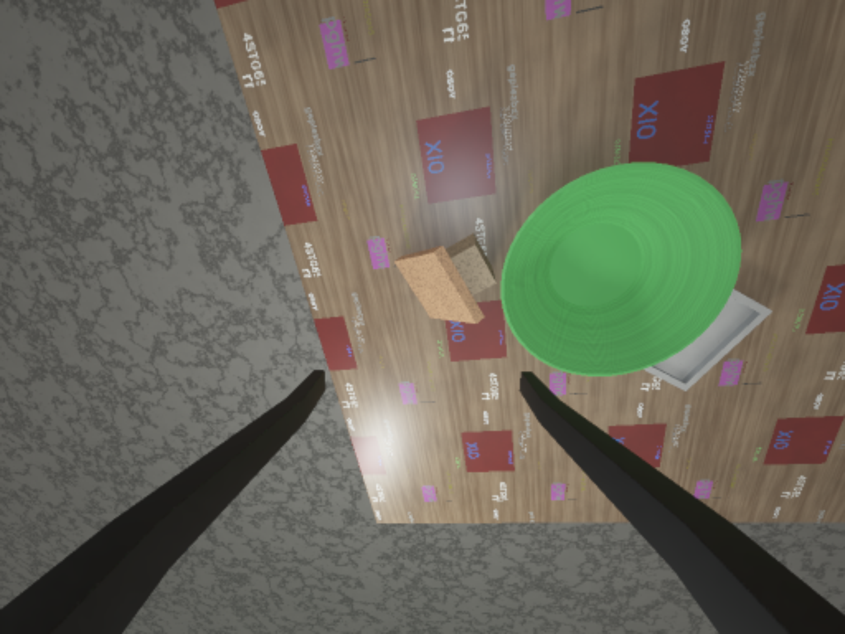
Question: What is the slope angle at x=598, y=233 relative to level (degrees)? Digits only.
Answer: 1

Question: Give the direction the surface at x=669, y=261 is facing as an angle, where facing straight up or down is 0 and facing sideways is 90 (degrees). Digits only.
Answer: 43

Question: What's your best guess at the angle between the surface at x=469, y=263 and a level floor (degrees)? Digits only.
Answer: 0

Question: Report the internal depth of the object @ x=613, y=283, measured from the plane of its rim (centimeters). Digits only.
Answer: 5.7

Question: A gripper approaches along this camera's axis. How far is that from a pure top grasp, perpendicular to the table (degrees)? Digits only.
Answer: 26

